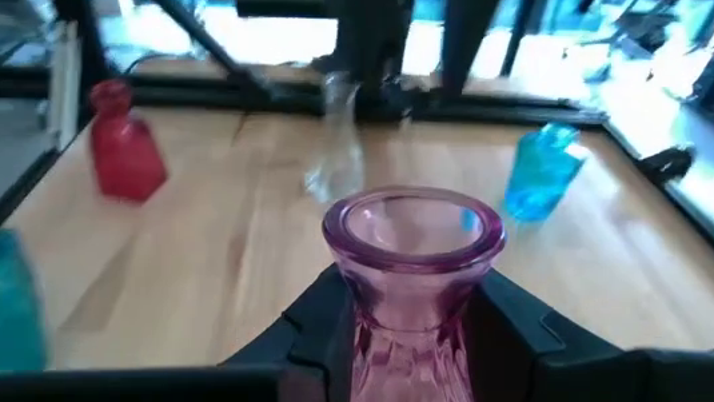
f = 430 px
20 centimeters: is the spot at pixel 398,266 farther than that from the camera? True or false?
false
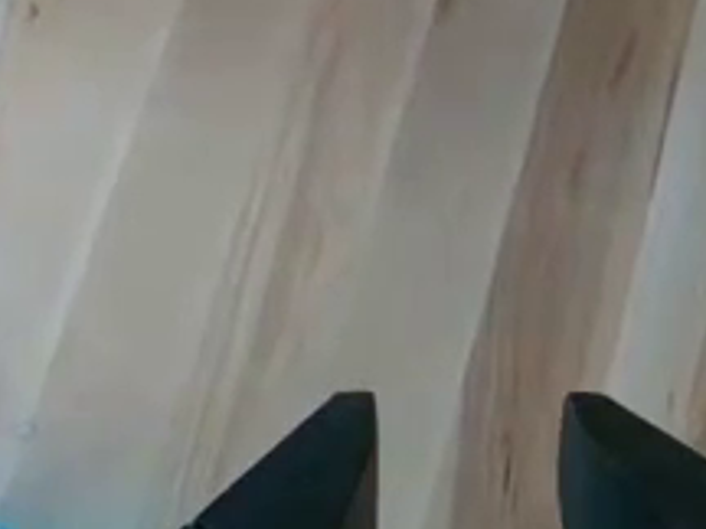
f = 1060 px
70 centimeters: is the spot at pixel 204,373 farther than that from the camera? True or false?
false
